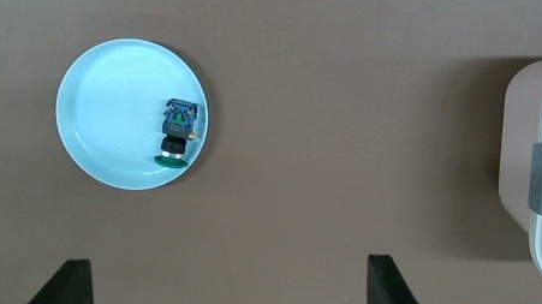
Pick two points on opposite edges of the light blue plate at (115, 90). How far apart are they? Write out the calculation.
Physical size ≈ 18.2 cm
Edges: (131, 40), (131, 189)
Apparent size = 189 - 40 = 149 px
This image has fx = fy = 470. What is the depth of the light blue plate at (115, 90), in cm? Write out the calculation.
Depth = focal length * physical size / apparent size = 470 * 18.2 / 149 = 57.4 cm
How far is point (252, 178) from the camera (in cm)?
57.9
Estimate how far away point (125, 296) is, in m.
0.610
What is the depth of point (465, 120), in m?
0.558
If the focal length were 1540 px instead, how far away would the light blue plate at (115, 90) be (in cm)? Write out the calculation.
Depth = focal length * physical size / apparent size = 1540 * 18.2 / 149 = 188.1 cm
